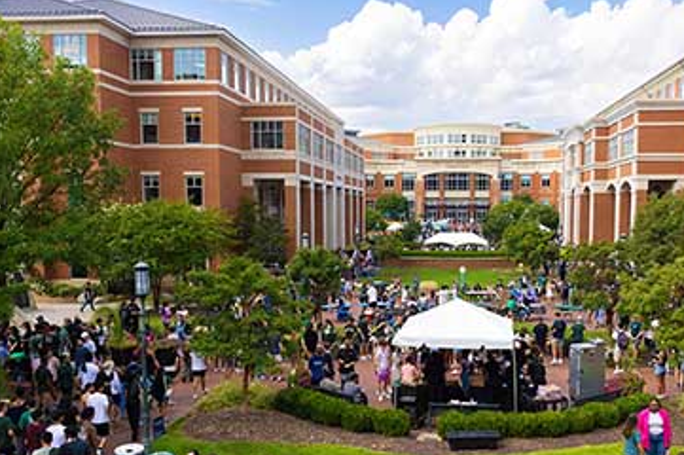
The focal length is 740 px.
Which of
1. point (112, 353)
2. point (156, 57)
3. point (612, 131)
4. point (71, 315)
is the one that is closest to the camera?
point (112, 353)

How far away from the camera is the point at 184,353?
77.5 ft

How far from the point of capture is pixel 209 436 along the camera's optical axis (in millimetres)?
15778

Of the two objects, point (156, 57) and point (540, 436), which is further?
point (156, 57)

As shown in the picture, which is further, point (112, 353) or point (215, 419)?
point (112, 353)

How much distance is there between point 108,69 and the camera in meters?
43.8

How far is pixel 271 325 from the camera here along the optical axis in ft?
54.8

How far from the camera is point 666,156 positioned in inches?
1975

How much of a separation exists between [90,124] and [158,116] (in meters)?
17.2

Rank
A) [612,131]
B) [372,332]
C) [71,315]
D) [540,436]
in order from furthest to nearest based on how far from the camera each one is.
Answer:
[612,131] > [71,315] > [372,332] > [540,436]

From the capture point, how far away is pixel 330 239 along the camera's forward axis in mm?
68273

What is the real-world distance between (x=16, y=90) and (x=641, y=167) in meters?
39.5

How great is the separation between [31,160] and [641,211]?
27094 millimetres

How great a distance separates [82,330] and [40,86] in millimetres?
10358

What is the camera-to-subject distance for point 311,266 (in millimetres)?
32479

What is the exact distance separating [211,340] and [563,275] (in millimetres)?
30278

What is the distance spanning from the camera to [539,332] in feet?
80.4

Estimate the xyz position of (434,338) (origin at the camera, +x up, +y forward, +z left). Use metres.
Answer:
(-2.49, 16.35, -2.09)

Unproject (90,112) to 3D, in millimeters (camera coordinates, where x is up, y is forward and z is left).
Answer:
(4468, 30371, 9896)

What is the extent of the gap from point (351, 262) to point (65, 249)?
3265cm

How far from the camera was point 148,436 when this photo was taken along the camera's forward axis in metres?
15.0

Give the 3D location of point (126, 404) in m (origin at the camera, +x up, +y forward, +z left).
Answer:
(-4.10, 17.16, 4.96)

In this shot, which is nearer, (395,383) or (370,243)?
(395,383)
